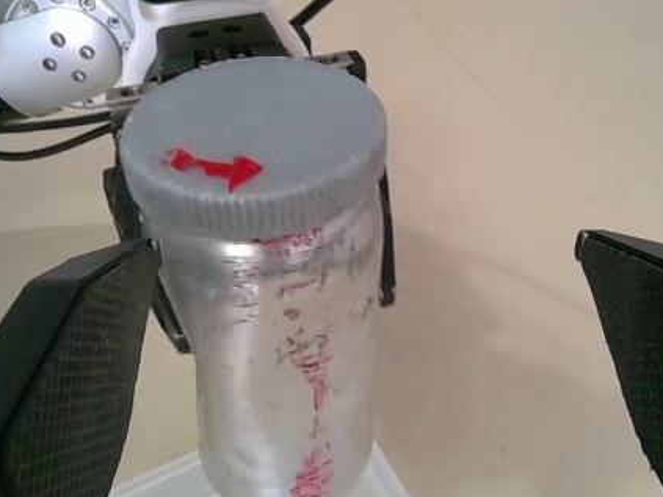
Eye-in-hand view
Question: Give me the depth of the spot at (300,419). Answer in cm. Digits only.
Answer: 12.7

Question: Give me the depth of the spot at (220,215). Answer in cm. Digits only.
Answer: 9.6

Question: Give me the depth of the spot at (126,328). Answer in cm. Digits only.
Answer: 8.7

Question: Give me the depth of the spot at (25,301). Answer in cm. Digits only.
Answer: 7.3

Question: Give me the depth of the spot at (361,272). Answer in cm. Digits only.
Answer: 11.5

